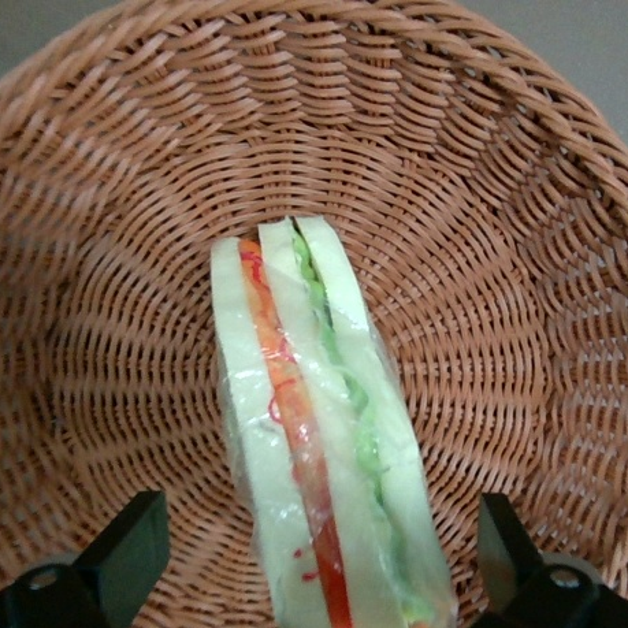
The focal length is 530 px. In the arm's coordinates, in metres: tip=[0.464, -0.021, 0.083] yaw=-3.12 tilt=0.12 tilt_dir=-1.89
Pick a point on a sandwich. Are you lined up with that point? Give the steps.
Sandwich: at (314, 452)
Going straight down, the gripper lands at: (326, 505)
Offset right in the image ~ -0.004 m
Offset up in the image ~ 0.020 m
Image right, in the arm's axes = (cos(yaw), sin(yaw)) = (cos(-3.12), sin(-3.12)) = (-1.000, -0.022)
Image up, in the arm's axes = (-sin(yaw), cos(yaw)) = (0.022, -1.000)
Move = offset right * image right + offset up * image up = -0.004 * (-1.000, -0.022) + 0.020 * (0.022, -1.000) = (0.004, -0.020) m
Goal = tip + move = (0.464, -0.021) + (0.004, -0.020) = (0.468, -0.041) m
Distance to move = sqrt(0.004**2 + (-0.020)**2) = 0.02040 m
Lined up (within 0.02 m)? 0.02040 >= 0.02, so no
